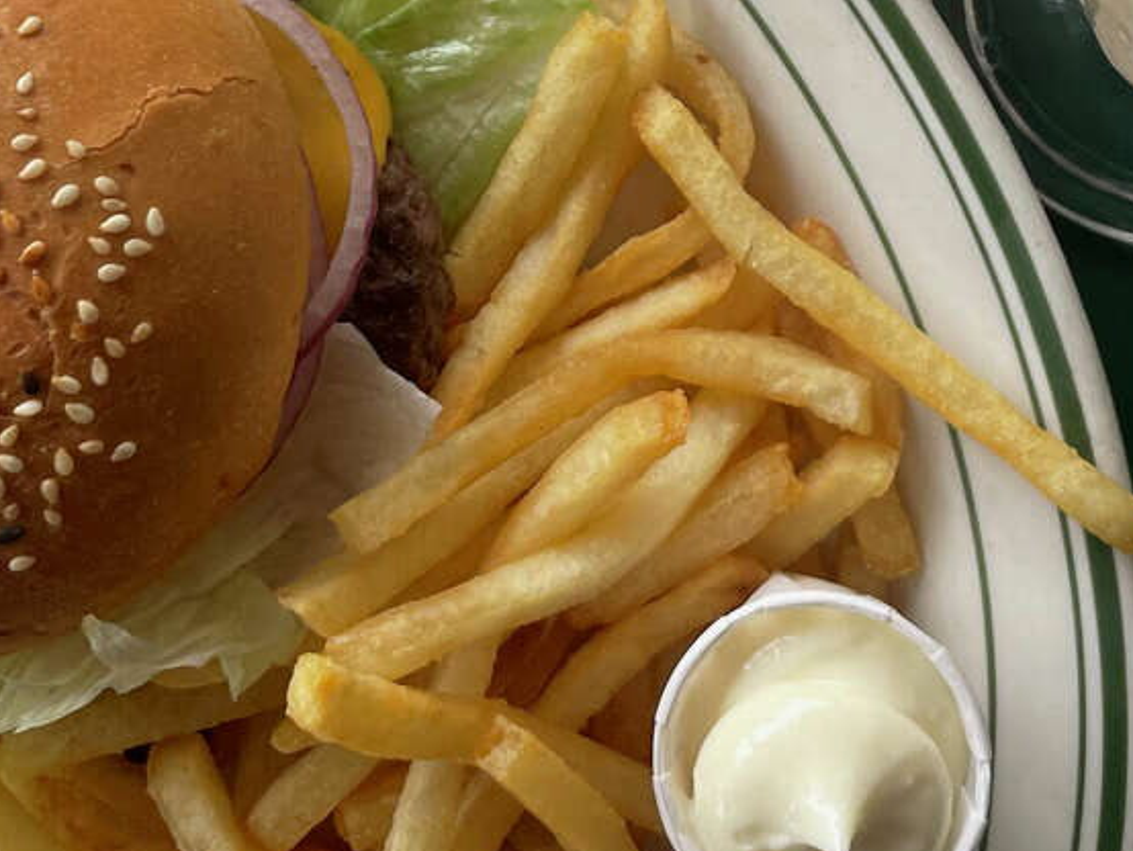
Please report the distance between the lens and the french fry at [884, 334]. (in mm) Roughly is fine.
365mm.
